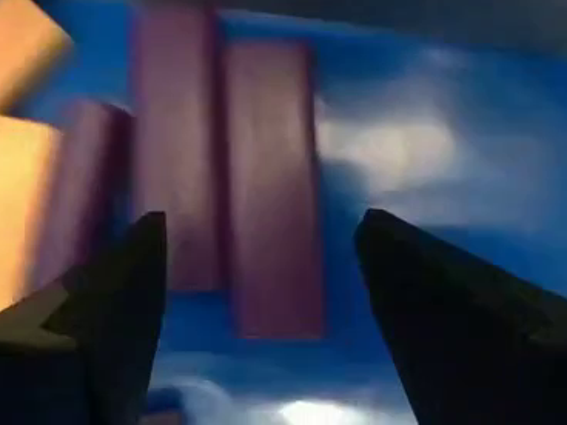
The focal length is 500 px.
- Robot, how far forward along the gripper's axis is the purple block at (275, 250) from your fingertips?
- 1.6 cm ahead.
